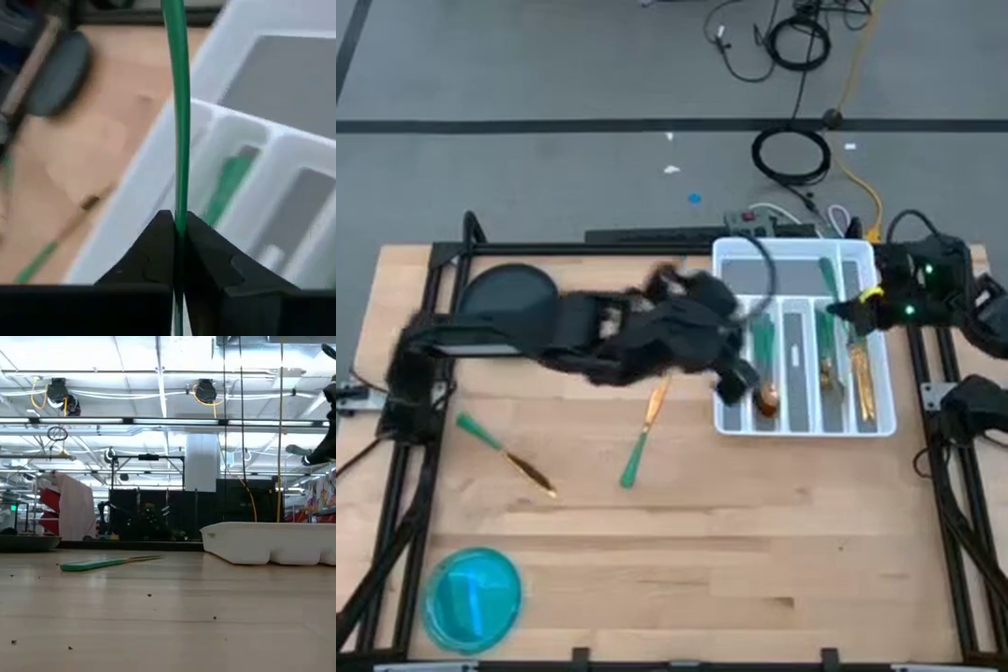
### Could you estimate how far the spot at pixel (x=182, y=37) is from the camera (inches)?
Around 3.2 inches.

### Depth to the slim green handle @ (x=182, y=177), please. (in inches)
Around 3.5 inches.

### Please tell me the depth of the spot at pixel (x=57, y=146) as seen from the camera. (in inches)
Around 21.2 inches.

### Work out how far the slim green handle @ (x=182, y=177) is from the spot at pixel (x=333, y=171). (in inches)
Around 7.0 inches.

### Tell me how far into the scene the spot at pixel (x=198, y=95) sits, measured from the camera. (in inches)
Around 12.9 inches.

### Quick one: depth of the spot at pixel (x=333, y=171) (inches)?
Around 8.9 inches.

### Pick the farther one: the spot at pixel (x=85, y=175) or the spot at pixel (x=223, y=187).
The spot at pixel (x=85, y=175).

